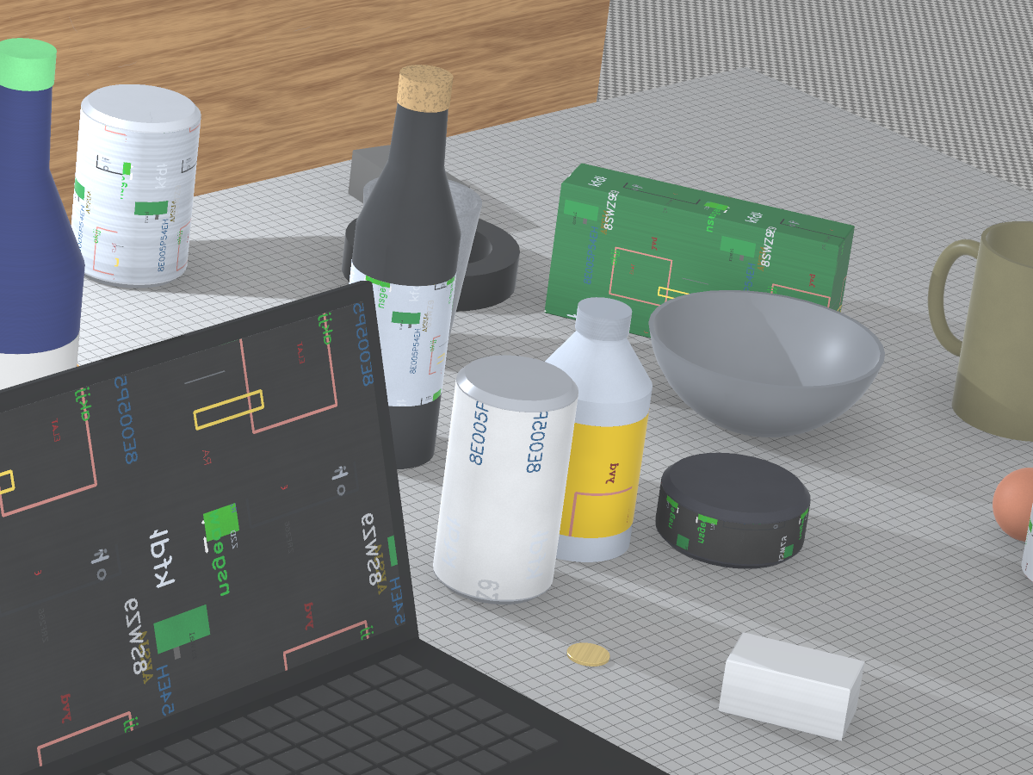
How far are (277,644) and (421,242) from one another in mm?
319

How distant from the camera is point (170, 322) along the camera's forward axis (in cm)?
256.7

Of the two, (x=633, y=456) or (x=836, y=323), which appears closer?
(x=633, y=456)

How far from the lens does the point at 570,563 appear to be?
2.33 m

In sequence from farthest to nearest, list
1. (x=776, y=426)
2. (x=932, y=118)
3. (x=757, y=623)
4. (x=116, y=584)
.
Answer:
(x=932, y=118) > (x=776, y=426) > (x=757, y=623) > (x=116, y=584)

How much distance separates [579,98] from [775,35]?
8.459 ft

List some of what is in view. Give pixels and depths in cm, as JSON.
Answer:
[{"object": "bowl", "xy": [763, 360], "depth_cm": 258.3}, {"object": "bottle", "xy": [603, 432], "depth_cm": 230.1}]

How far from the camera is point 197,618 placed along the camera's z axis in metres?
2.09

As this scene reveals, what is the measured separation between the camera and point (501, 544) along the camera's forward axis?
225.5cm

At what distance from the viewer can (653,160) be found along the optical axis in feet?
9.58

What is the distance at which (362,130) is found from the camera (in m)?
3.08

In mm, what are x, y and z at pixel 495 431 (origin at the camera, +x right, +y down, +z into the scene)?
(-11, 24, 2229)

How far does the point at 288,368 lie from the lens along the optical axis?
212.5cm

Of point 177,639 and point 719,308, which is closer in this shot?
point 177,639

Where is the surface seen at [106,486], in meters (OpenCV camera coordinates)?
(-0.199, 0.048, 2.038)

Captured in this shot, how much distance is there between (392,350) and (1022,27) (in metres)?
3.68

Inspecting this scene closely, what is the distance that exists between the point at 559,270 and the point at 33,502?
0.69 m

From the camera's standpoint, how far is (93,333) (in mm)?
2538
